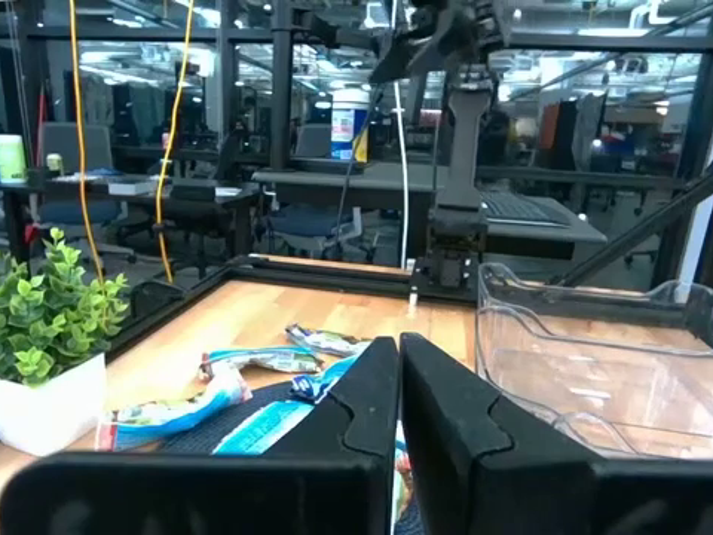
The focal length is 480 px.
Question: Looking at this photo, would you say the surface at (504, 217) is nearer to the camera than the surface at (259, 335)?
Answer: No.

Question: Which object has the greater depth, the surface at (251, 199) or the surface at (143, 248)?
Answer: The surface at (143, 248).

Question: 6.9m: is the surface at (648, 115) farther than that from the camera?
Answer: No.

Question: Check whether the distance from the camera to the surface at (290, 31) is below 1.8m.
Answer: Yes.

